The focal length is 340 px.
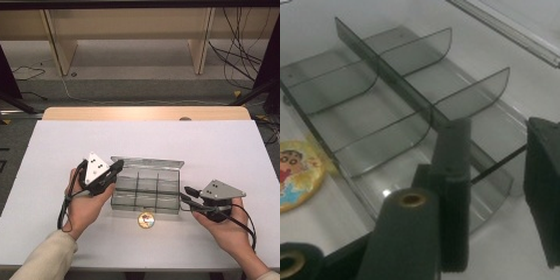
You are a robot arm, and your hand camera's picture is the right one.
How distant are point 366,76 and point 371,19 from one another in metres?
0.072

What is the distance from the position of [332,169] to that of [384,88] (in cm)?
8.7

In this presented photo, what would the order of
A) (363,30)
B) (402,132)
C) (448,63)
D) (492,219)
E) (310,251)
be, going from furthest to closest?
(363,30), (448,63), (402,132), (492,219), (310,251)

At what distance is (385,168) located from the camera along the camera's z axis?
19.1cm

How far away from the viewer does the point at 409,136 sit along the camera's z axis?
19.8 cm

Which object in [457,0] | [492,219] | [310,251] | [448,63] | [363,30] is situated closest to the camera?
[310,251]

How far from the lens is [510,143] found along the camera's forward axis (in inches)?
7.80

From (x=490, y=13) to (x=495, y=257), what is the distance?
0.143m

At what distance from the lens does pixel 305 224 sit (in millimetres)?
172

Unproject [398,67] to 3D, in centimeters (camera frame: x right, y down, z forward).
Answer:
(-1.4, -4.9, 23.4)

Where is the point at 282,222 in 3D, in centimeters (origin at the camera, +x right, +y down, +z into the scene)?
(-6.4, 3.9, 17.3)

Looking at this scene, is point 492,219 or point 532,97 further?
point 532,97

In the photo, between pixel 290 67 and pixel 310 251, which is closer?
pixel 310 251

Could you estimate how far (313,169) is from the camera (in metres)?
0.185

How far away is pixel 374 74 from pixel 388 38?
0.214 feet

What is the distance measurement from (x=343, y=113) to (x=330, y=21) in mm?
78

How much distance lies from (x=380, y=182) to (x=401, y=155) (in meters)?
0.019

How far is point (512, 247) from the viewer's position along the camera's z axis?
157mm

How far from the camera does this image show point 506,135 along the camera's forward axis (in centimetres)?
20.3

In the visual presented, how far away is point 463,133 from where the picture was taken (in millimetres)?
92

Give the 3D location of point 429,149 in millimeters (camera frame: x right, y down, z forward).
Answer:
(6, 5, 195)

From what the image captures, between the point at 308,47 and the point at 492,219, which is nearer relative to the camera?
the point at 492,219

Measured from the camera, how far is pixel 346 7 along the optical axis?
0.251m
